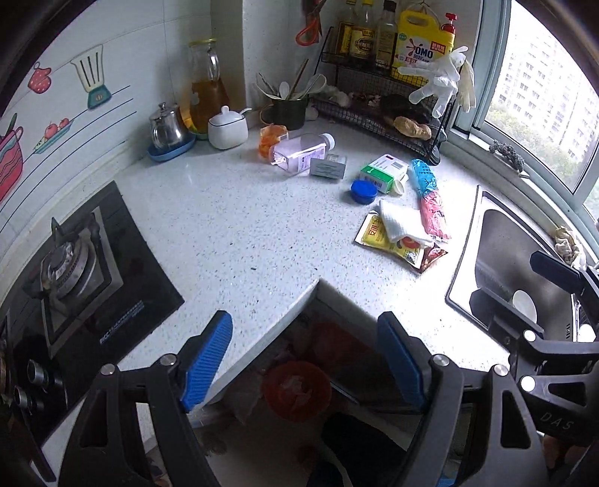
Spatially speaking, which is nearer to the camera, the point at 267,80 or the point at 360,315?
the point at 360,315

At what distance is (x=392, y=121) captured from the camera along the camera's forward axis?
0.487m

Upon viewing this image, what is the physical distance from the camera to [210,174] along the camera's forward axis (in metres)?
0.417

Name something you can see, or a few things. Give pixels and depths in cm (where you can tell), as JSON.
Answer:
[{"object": "clear plastic bottle", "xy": [300, 152]}, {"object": "speckled counter", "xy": [232, 232], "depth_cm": 32.5}, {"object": "white tissue", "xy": [403, 225], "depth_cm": 31.0}, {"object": "wire rack", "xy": [376, 111]}, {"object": "blue lid", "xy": [364, 191], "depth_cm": 36.5}, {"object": "yellow sauce packet", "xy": [389, 240], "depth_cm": 31.0}]

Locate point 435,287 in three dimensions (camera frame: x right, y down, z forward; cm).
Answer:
(18.8, 5.1, 28.2)

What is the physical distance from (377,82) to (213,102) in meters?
0.479

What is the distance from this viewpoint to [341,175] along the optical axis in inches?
15.55

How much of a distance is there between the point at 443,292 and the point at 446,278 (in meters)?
0.029

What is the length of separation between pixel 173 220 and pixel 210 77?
38.1 centimetres

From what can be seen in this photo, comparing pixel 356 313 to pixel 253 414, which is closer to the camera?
pixel 356 313

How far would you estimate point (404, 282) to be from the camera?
0.939ft

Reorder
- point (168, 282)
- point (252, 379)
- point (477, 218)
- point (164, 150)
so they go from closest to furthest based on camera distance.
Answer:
1. point (168, 282)
2. point (477, 218)
3. point (164, 150)
4. point (252, 379)

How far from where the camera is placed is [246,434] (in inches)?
28.59

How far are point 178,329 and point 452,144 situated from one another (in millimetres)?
766

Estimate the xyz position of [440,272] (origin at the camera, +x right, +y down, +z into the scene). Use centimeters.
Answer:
(20.5, 3.2, 29.7)

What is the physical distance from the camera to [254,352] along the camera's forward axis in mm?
249

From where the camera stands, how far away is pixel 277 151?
39.0 centimetres

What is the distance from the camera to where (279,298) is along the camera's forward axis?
0.877 ft
